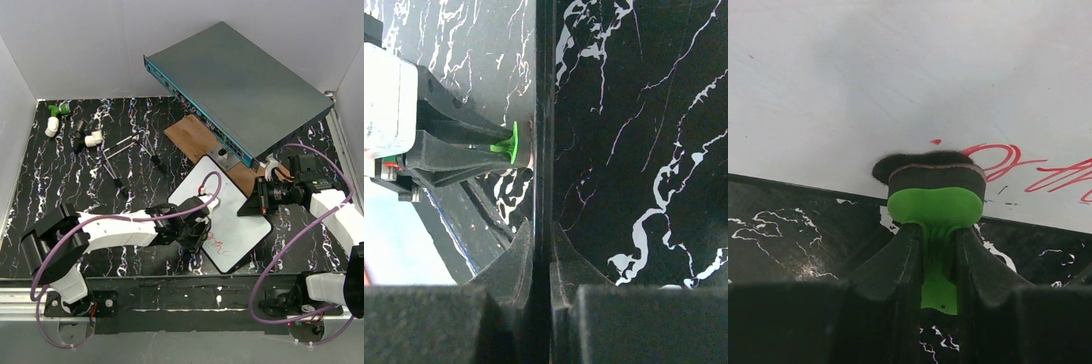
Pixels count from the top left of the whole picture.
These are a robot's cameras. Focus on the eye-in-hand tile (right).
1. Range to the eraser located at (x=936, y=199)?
That's 12.0 cm.
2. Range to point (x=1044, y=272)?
That's 17.9 cm.
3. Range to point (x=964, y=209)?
That's 12.0 cm.
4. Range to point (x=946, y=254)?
That's 12.5 cm.
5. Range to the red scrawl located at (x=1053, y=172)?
That's 13.2 cm.
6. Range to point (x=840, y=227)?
That's 16.1 cm.
